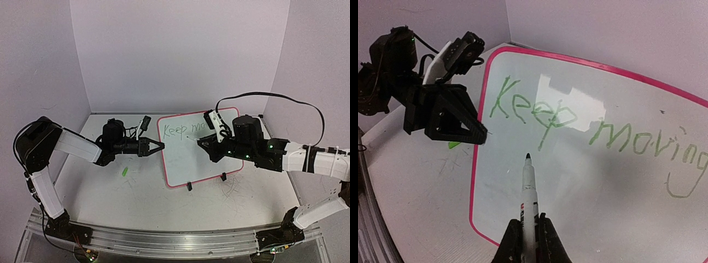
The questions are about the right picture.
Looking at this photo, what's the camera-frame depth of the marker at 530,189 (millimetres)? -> Roughly 106 millimetres from the viewpoint.
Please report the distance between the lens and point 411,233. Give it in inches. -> Somewhere near 11.5 inches.
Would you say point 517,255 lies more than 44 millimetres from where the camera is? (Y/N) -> Y
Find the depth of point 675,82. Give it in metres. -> It's 0.414 metres away.
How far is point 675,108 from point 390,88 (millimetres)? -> 363 millimetres
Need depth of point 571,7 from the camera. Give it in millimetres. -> It's about 515 millimetres away.
